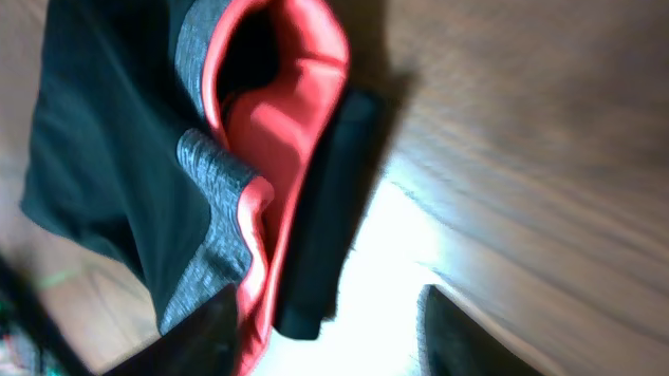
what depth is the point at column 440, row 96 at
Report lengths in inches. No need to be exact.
6 in
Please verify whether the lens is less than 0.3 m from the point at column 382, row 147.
Yes
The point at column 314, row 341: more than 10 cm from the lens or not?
Yes
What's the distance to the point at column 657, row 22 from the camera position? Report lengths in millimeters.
110 mm
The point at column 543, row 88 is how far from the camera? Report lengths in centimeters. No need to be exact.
13 cm
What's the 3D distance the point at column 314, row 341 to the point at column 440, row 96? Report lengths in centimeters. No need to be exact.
16 cm
